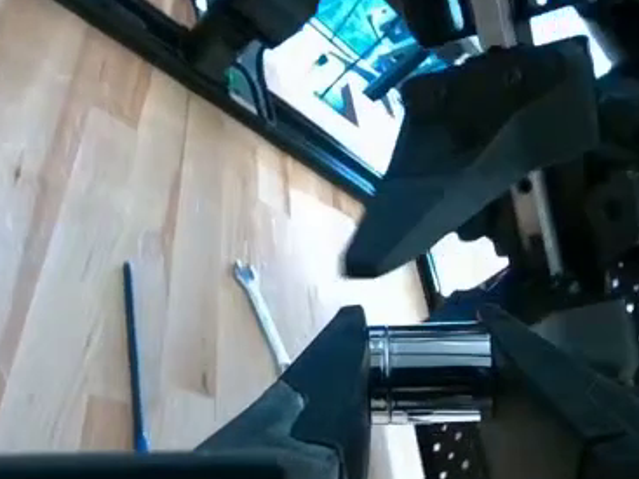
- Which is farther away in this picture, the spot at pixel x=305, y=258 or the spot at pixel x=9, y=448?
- the spot at pixel x=305, y=258
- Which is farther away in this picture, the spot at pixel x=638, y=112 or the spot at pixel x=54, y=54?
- the spot at pixel x=54, y=54
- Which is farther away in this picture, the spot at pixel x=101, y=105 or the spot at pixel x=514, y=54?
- the spot at pixel x=101, y=105
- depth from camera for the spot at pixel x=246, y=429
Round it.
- 6 cm
